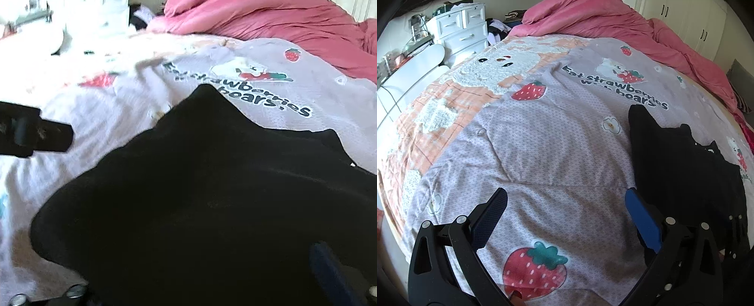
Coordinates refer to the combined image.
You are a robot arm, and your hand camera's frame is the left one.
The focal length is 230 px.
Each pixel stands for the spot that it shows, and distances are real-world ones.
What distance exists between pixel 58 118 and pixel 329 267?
303 mm

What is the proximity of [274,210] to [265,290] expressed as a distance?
0.052 m

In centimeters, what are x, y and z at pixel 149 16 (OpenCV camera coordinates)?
(-33.8, -103.8, 151.7)

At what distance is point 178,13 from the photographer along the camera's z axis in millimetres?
781

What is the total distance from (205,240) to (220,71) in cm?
34.5

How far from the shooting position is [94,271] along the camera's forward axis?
9.5 centimetres

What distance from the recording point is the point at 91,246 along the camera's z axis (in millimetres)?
106

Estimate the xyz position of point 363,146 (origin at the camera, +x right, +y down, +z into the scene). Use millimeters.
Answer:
(224, -16, 238)

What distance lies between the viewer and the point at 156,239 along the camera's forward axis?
117mm

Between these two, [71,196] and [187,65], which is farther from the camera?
[187,65]

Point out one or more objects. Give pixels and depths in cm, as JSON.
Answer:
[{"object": "black garment", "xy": [238, 221], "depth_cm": 12.7}]

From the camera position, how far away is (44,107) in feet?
0.912

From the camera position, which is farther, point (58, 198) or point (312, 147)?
point (312, 147)

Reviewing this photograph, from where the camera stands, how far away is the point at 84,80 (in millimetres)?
340

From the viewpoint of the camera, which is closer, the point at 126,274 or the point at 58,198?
the point at 126,274

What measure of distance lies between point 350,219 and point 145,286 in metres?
0.134

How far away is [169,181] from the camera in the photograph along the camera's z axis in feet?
0.491

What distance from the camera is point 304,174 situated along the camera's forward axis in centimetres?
16.2
